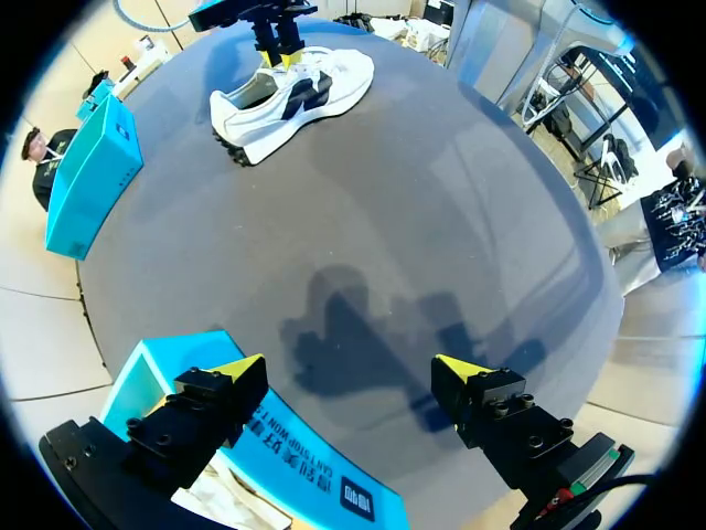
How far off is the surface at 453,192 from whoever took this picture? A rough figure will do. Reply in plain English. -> Measured from the camera, the surface at 453,192 is 12 inches away.
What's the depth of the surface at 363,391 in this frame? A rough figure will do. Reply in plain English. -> The distance from the camera to the surface at 363,391 is 10 inches.
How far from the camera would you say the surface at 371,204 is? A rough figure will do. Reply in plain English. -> From where the picture was taken, the surface at 371,204 is about 11 inches away.
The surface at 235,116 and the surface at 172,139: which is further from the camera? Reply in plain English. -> Between the surface at 235,116 and the surface at 172,139, the greater distance from the camera belongs to the surface at 172,139.
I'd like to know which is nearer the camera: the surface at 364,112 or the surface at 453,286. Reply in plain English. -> Between the surface at 453,286 and the surface at 364,112, the nearer to the camera turns out to be the surface at 453,286.
